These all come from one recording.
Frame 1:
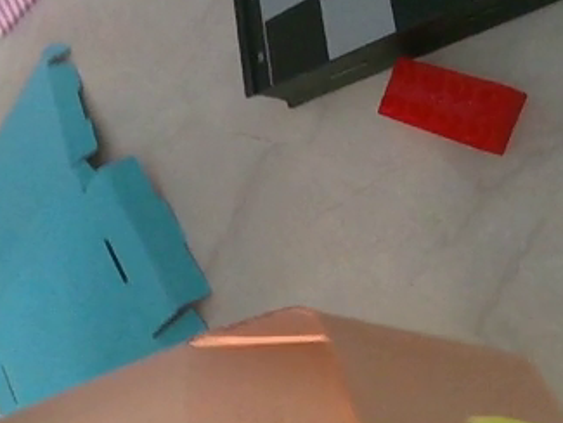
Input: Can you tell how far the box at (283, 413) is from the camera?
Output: 173 millimeters
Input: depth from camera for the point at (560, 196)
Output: 328 millimeters
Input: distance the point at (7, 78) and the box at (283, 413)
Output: 606 millimeters
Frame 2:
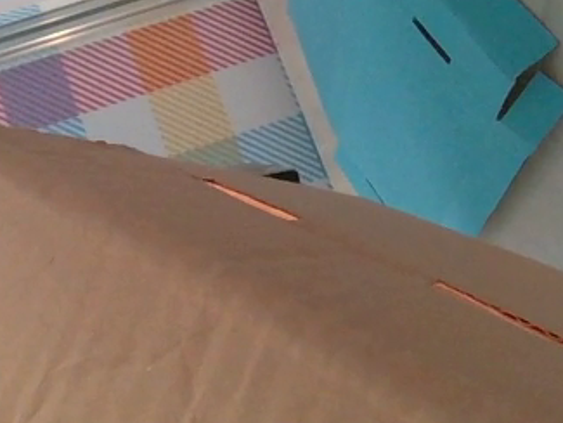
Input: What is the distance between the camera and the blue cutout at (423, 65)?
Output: 444 millimeters
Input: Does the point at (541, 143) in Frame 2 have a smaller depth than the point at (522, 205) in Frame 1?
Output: no
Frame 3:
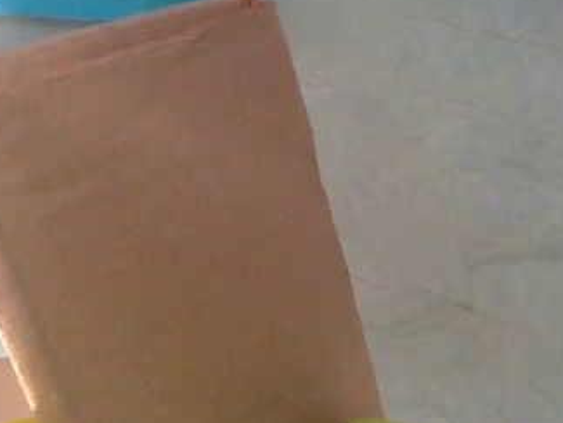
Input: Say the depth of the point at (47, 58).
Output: 76 millimeters
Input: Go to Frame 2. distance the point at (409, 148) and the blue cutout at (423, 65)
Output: 79 millimeters
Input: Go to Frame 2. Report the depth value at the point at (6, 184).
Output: 85 millimeters
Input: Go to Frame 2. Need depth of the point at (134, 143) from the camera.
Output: 828 millimeters
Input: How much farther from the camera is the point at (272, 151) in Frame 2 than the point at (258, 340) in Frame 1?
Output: 667 millimeters
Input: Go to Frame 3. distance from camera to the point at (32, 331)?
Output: 77 millimeters
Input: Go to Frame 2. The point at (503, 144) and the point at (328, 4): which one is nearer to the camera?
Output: the point at (503, 144)
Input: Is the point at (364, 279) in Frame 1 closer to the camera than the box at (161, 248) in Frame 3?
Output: no
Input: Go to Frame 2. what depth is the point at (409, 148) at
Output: 507 millimeters
